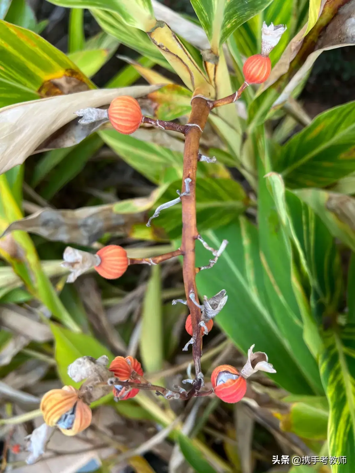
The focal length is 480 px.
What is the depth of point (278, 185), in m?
0.268
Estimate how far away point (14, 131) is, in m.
0.223
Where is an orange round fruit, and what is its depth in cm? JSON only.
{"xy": [125, 114], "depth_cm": 19.4}
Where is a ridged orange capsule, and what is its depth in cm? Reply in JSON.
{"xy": [65, 410], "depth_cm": 18.7}
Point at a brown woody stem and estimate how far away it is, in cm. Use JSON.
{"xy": [190, 227], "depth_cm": 18.6}
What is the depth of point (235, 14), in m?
0.236
